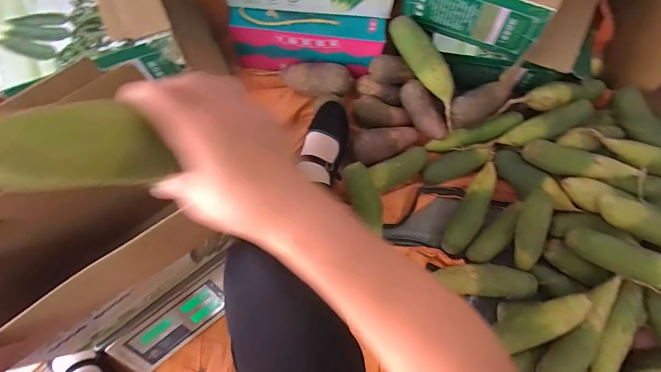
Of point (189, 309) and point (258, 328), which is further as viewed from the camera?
point (189, 309)

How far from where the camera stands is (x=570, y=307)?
1.957 feet

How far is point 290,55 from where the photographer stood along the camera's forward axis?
808mm

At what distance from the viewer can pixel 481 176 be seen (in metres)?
0.739

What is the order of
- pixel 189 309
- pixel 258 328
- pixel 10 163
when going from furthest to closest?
pixel 189 309 > pixel 258 328 > pixel 10 163

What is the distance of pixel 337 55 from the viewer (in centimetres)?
77.9

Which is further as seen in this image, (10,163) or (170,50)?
(170,50)

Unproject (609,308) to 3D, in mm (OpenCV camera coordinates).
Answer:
(503, 220, 625)

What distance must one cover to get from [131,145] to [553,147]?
70.6 cm

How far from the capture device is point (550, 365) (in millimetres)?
613

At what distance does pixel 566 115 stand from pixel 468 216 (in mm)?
288

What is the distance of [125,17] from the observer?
0.553 m

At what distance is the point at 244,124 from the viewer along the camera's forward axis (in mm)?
216

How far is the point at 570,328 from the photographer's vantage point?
0.594m

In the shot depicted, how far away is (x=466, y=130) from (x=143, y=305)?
0.710m

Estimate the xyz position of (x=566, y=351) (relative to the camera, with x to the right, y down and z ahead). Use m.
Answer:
(0.410, 0.288, 0.603)

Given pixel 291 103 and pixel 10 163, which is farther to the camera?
pixel 291 103

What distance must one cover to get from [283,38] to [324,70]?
112 millimetres

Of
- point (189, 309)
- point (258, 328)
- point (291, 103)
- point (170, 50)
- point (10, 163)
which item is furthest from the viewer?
point (291, 103)

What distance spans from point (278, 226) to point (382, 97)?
0.676 metres

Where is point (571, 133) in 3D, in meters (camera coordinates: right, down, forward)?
(0.490, -0.107, 0.706)

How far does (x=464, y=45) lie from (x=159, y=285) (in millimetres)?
750

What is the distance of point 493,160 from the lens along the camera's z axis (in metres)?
0.766
